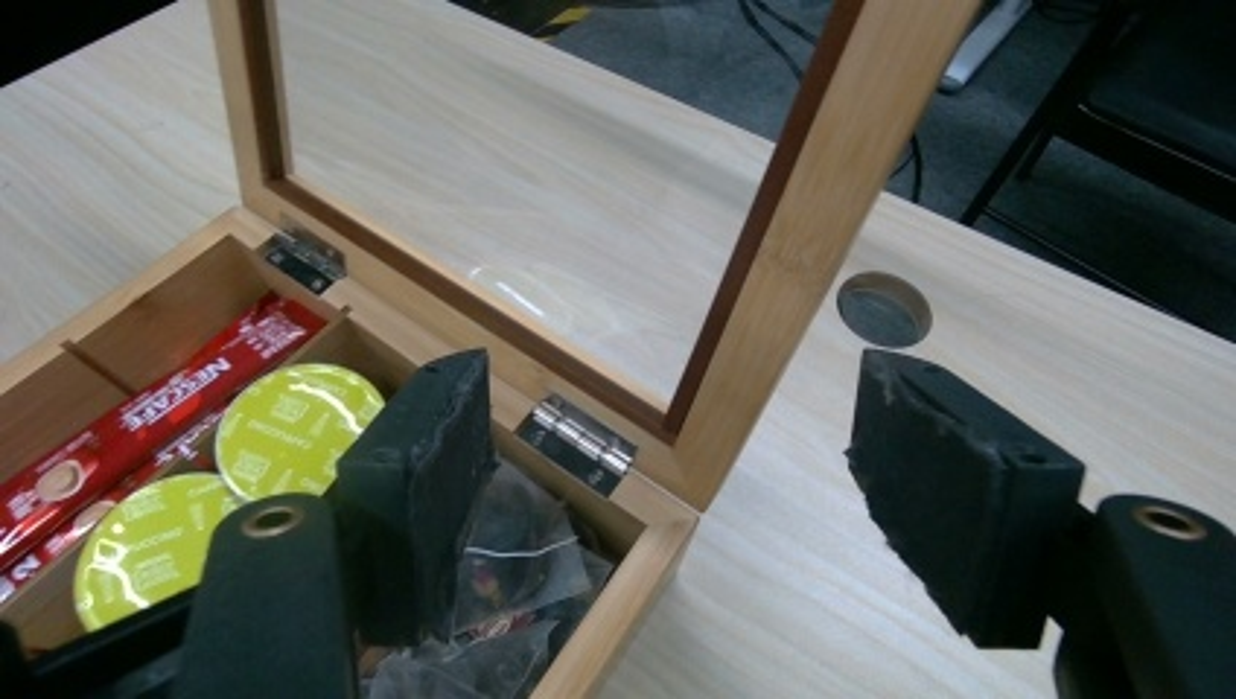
Prompt: Is the measured width of the hinge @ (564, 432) above 3 centimetres? Return a boolean.
Response: false

Prompt: quick one: in the image, would the lid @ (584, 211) go down or up to get to the hinge?
Response: down

